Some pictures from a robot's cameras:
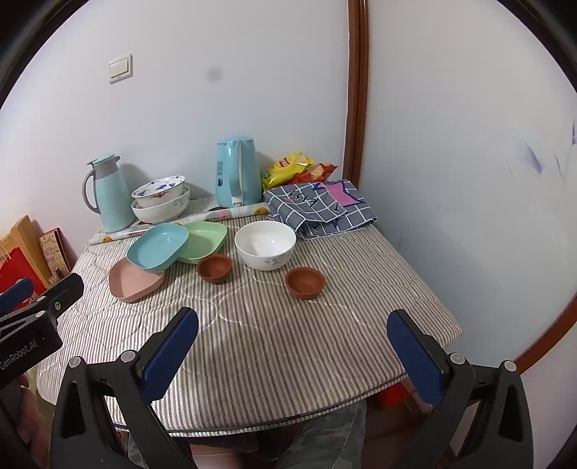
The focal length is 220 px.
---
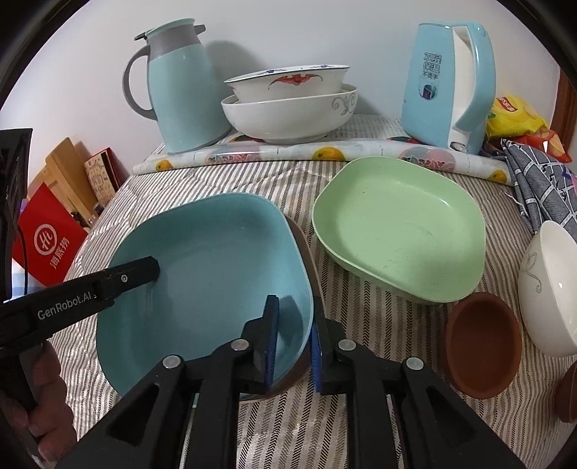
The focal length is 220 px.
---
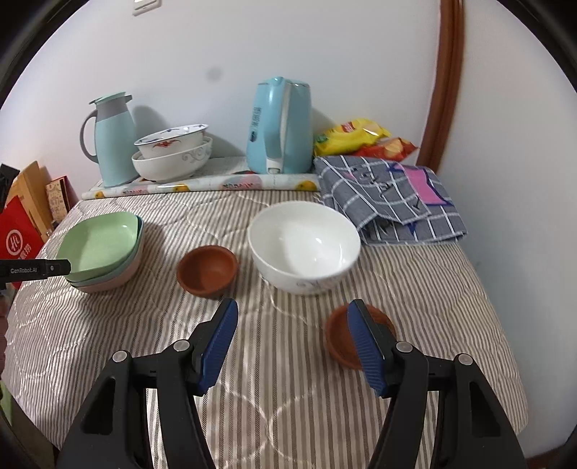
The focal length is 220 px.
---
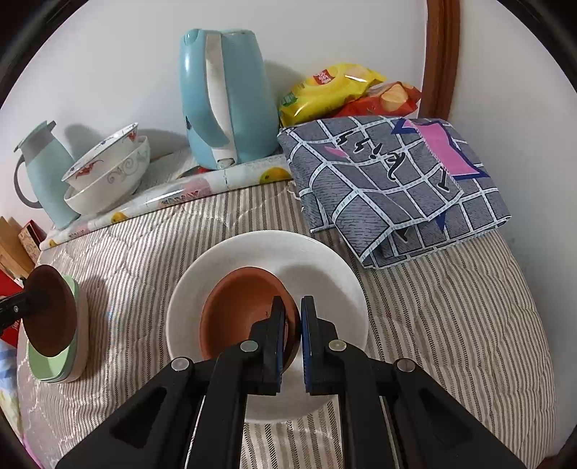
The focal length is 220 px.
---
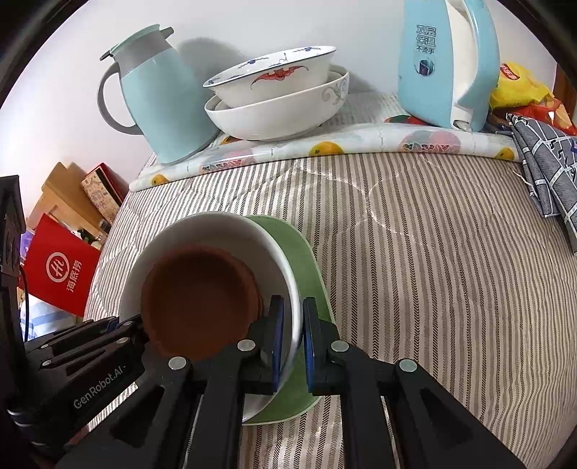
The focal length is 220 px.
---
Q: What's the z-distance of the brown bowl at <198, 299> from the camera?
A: about 5 inches
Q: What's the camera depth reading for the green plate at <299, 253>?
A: about 5 inches
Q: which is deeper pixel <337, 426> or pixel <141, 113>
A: pixel <141, 113>
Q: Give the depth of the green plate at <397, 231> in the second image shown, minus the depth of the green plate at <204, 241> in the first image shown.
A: -13 inches
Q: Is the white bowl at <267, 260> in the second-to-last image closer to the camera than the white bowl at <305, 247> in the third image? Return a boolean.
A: true
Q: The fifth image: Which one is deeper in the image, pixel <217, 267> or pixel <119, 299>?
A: pixel <119, 299>
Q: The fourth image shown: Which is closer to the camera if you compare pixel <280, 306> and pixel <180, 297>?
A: pixel <280, 306>
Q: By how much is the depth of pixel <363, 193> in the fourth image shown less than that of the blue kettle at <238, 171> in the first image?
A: 14 inches
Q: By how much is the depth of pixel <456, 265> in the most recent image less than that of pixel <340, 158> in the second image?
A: 4 inches
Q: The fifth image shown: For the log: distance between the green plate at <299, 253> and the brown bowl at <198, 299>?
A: about 3 inches
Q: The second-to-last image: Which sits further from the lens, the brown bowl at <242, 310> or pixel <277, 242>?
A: pixel <277, 242>
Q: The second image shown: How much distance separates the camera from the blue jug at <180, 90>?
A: about 10 inches
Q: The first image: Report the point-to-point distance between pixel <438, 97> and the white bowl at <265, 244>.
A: about 22 inches
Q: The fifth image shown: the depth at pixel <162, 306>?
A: about 4 inches
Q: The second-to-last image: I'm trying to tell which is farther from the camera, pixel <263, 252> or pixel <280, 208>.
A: pixel <280, 208>
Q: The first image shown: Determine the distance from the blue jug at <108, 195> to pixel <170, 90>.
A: about 15 inches
